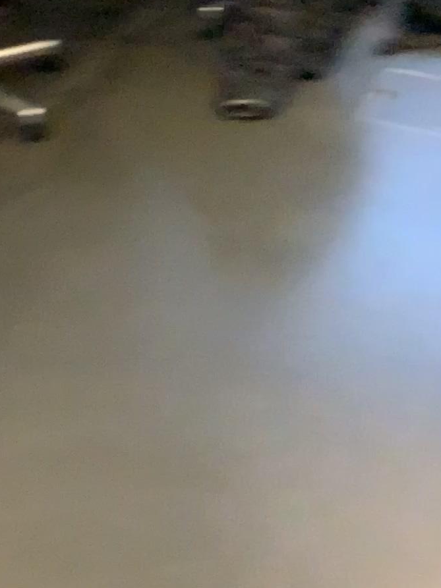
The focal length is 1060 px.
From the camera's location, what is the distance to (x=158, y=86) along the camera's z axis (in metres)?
2.69

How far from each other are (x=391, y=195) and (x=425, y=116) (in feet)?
1.19

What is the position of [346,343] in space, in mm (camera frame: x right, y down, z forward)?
(234, 91, 1986)

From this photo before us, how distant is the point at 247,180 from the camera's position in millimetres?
2384

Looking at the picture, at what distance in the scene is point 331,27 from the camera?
265 centimetres

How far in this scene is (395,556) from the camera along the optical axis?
5.36ft

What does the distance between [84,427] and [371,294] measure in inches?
25.1

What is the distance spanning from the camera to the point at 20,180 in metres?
2.36

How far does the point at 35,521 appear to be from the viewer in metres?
1.67

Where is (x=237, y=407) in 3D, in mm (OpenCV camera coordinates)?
(29, 196, 1860)

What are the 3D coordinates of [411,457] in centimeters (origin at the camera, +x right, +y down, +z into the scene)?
(31, 27, 178)

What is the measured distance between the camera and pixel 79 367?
192cm

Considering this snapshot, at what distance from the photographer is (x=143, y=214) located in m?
2.28

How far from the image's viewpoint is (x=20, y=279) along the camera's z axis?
2.11 metres
